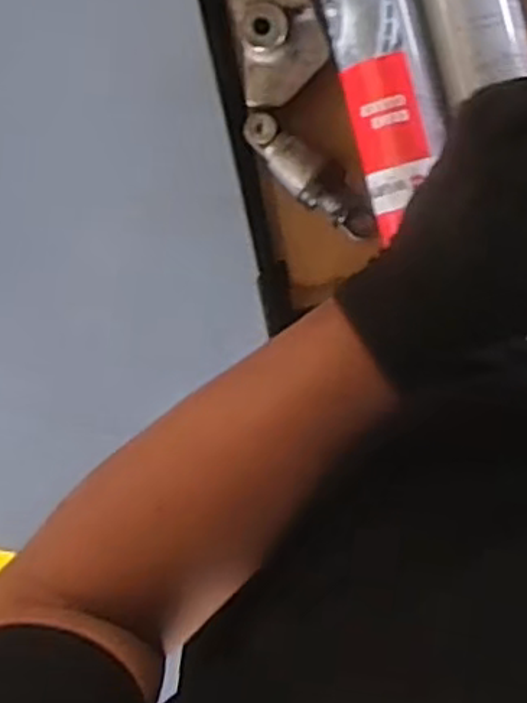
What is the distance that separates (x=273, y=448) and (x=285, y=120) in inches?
10.82

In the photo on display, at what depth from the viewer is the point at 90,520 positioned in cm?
42.2

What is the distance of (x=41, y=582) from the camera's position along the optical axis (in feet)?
1.385

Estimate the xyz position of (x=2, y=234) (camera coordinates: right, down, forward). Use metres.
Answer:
(-0.602, -0.281, 2.012)

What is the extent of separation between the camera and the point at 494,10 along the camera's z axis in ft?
1.714

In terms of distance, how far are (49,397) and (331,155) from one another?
178.3 centimetres

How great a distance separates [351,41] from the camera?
1.772ft

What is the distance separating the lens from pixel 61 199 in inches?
80.05

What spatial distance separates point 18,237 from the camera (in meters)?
2.030

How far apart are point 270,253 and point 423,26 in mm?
199

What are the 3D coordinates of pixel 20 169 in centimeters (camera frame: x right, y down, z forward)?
(-55.6, -42.7, 197.1)

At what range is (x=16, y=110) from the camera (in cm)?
189.1

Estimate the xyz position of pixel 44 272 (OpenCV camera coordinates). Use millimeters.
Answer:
(-523, -201, 2086)

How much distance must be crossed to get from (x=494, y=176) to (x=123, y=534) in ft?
0.779

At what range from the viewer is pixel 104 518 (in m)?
0.419

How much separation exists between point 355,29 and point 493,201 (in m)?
0.238

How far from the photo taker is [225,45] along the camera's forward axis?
0.588m

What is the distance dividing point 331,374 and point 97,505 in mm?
127
